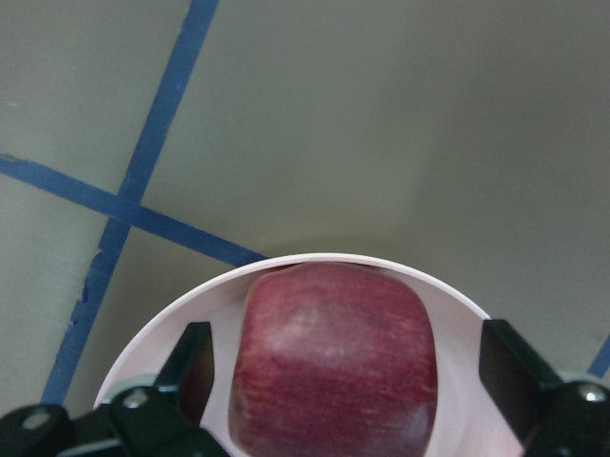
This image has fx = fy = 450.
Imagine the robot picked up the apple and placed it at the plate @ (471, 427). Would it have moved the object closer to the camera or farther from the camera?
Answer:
farther
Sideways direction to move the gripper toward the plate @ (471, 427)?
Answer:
right
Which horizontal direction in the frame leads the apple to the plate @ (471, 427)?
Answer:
right
